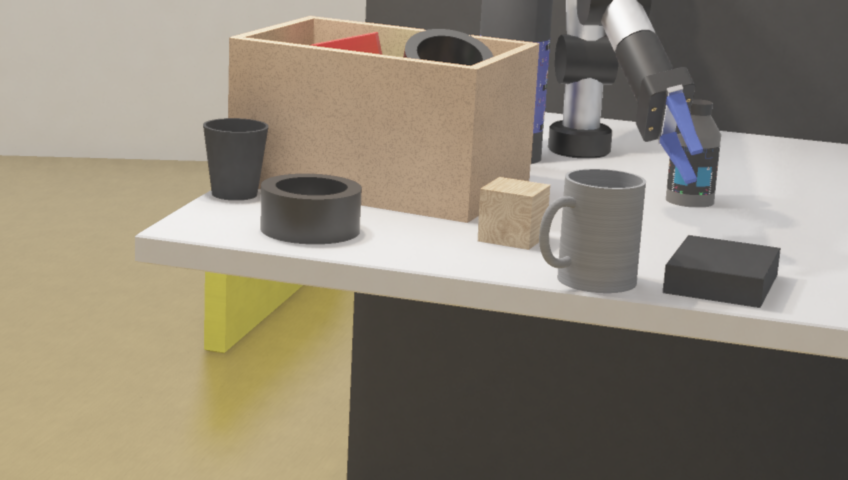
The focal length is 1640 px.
distance from the bottle located at x=699, y=162 to the mug located at x=597, y=230 is roughly 0.37 metres
The depth at the box located at x=722, y=271 is 1.56 metres.
From where the picture was taken, the bottle located at x=699, y=162 is about 1.89 metres away.
The distance between the camera and the mug located at x=597, y=230 comes out to 1.56 metres.
The spot at x=716, y=254 lies at roughly 1.62 metres from the camera.
From the spot at x=593, y=96 to the box located at x=722, y=271 it is 0.58 metres.
